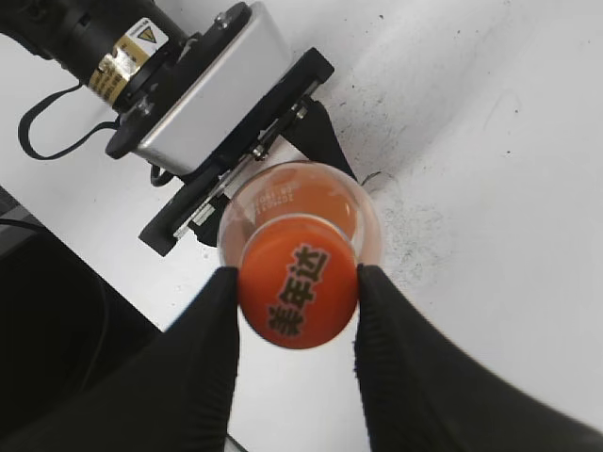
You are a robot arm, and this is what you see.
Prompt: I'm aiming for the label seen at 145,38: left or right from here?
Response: left

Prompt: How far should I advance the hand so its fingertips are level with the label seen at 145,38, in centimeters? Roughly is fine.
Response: 13

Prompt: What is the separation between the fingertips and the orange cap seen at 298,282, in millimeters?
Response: 20

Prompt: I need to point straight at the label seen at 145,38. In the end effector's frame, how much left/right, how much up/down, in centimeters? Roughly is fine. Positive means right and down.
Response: (-7, -6)

